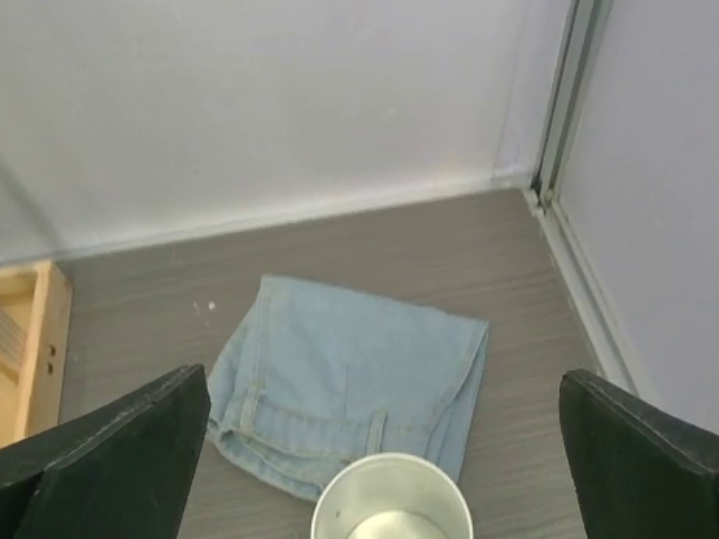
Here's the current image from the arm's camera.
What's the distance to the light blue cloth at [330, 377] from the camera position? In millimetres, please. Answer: Estimated at 607 mm.
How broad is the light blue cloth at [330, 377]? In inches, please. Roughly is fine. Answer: Maybe 10 in.
